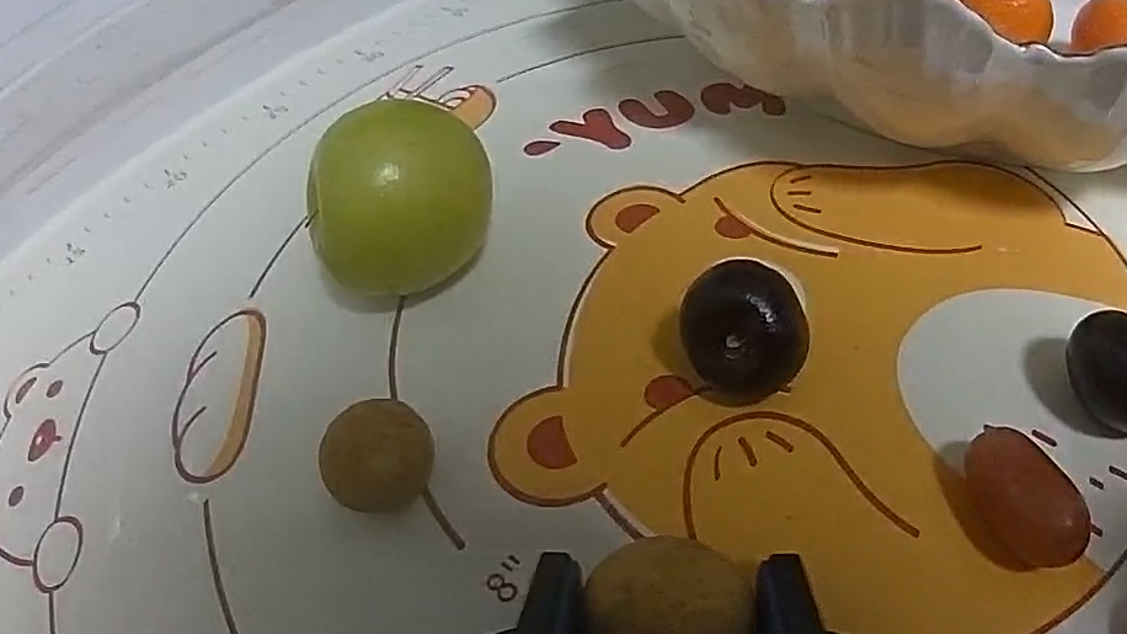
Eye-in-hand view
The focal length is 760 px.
If motion from the green fruit located at x=400, y=179's position to the small dark fruit located at x=741, y=323's position continued one more equal step, would it end up to the left or right of the small dark fruit located at x=741, y=323? Format: JSON
Answer: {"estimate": "right"}
Which way do you tap the small dark fruit located at x=741, y=323, left or right in this view, to open the gap between it and the green fruit located at x=400, y=179? Format: JSON
Answer: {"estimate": "right"}
